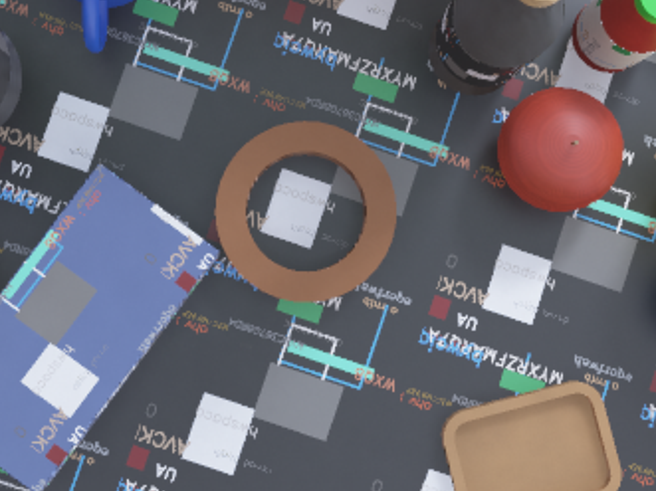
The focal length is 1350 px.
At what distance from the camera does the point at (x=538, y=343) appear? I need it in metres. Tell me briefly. It's roughly 0.878 meters from the lens.
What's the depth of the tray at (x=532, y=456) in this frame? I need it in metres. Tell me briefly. Somewhere near 0.872 meters.
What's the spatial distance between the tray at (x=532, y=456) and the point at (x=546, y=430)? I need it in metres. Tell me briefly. My estimate is 0.019 meters.
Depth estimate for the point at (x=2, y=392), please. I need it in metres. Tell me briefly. I'd say 0.824 meters.
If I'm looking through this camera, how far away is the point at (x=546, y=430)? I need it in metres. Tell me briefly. Somewhere near 0.873 meters.
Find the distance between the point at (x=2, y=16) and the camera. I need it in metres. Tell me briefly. I'd say 0.868 meters.
